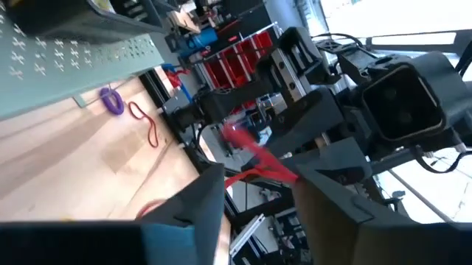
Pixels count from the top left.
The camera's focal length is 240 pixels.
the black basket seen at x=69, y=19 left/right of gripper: Left.
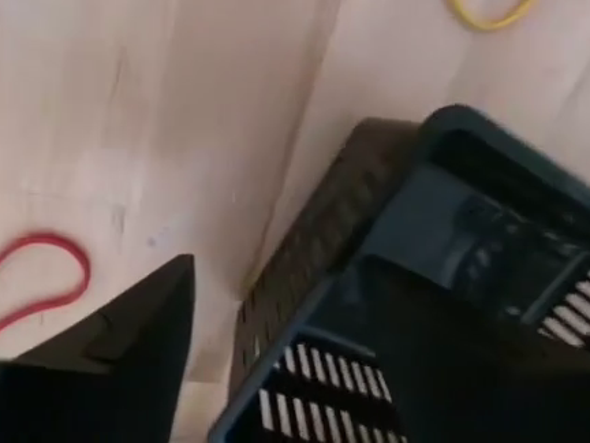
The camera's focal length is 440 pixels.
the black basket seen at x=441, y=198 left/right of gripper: Right.
